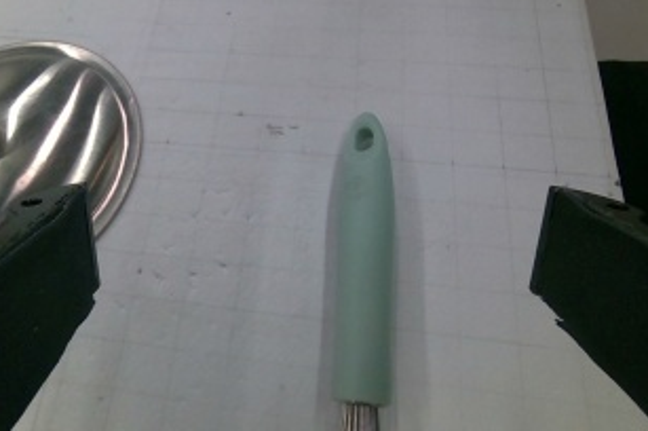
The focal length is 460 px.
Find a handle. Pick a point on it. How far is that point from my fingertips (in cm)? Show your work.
Where the fingertips would meet: at (307, 207), depth ≈ 11.4 cm
Handle: at (364, 263), depth ≈ 18.4 cm
Forward = object depth - fingertip depth = 18.4 - 11.4 = 7.0 cm
Right of the fingertips ≈ 2.9 cm
Down from the fingertips ≈ 2.7 cm
Total distance = sqrt(forward^2 + right^2 + down^2) = sqrt(7.0^2 + 2.9^2 + 2.7^2) = 8.0 cm
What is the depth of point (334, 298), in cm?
20.2
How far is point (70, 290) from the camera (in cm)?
6.9
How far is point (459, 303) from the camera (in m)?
0.197
